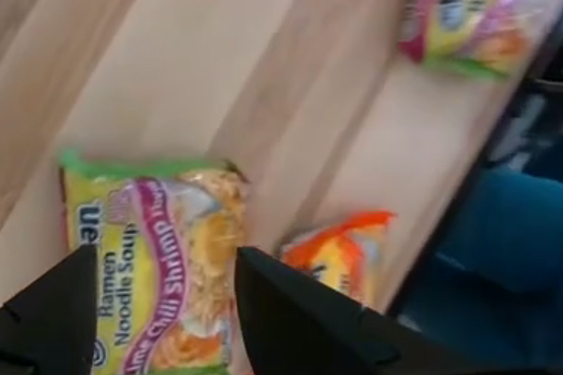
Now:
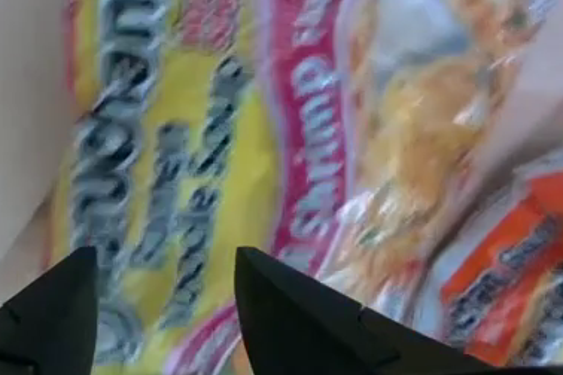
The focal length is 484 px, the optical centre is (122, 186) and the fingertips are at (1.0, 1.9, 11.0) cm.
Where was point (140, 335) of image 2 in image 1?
[106, 352]
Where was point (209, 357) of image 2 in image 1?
[141, 360]
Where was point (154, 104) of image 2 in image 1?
[101, 246]
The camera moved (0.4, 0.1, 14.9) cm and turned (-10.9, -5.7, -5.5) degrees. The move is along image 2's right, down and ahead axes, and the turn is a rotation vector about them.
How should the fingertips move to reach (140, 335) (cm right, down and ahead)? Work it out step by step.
Same point in image 1: (106, 352)
Lens distortion: small
Corrected for the turn = (106, 352) rotated by (10.9, 5.7, 5.5) degrees = (143, 254)
Parallax in y = 254 - 335 = -81 px
Pixels from centre = 254 - 186 = 68 px
Depth = (focal length * move down - pixels from centre * move ahead) / parallax = (484 * 0.1 - 68 * 14.9) / (-81) = (48.4 - 1013.2) / (-81) = -964.8 / (-81) = 11.9 cm
Right of the camera = (x - centre x) * depth / focal length = (140 - 122) * 11.9 / 484 = 0.4 cm
Down from the camera = (y - centre y) * depth / focal length = (335 - 186) * 11.9 / 484 = 3.7 cm
Offset = (right, down, depth) - fingertips = (0.4, 3.7, 11.9) - (1.0, 1.9, 11.0) = (-0.6, 1.8, 0.9) cm
Between the fingers? no
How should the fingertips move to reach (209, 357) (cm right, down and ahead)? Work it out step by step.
Same point in image 1: (141, 360)
Lens distortion: small
Corrected for the turn = (141, 360) rotated by (10.9, 5.7, 5.5) degrees = (176, 266)
Parallax in y = 266 - 357 = -91 px
Pixels from centre = 266 - 186 = 80 px
Depth = (focal length * move down - pixels from centre * move ahead) / parallax = (484 * 0.1 - 80 * 14.9) / (-91) = (48.4 - 1192) / (-91) = -1143.6 / (-91) = 12.6 cm
Right of the camera = (x - centre x) * depth / focal length = (209 - 122) * 12.6 / 484 = 2.3 cm
Down from the camera = (y - centre y) * depth / focal length = (357 - 186) * 12.6 / 484 = 4.5 cm
Offset = (right, down, depth) - fingertips = (2.3, 4.5, 12.6) - (1.0, 1.9, 11.0) = (1.3, 2.6, 1.6) cm
Between the fingers? no
